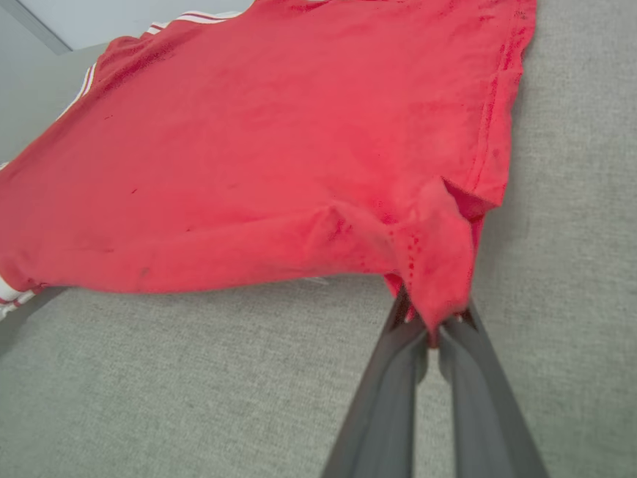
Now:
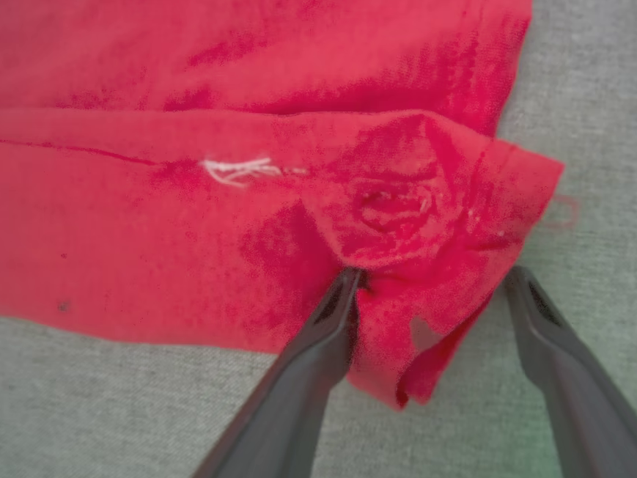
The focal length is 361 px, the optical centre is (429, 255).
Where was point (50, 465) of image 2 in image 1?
[199, 466]
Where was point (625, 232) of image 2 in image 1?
[613, 323]
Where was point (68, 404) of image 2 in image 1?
[226, 420]
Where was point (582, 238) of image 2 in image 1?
[581, 326]
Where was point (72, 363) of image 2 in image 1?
[237, 391]
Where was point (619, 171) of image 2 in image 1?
[605, 282]
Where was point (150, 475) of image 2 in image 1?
out of view
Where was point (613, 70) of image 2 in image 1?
[598, 220]
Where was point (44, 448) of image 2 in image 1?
[200, 452]
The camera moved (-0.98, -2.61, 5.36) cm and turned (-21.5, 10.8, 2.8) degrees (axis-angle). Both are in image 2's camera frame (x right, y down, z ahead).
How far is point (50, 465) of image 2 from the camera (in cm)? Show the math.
Match in image 1: (199, 466)
Lens distortion: too large to triangulate
Depth by eye ≈ 10.4 cm
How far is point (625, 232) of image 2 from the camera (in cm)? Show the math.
Match in image 1: (613, 323)
Lens distortion: small
With the camera's turn undone = (613, 323) rotated by (21.5, -10.8, -2.8) degrees = (534, 179)
Disparity in x = 534 - 625 = -91 px
Pixels from centre = 534 - 429 = 105 px
Depth = (focal length × move right - pixels from centre × move ahead) / disparity = (361 × (-0.98) - 105 × 5.36) / (-91) = (-353.78 - 562.8) / (-91) = -916.58 / (-91) = 10.1 cm
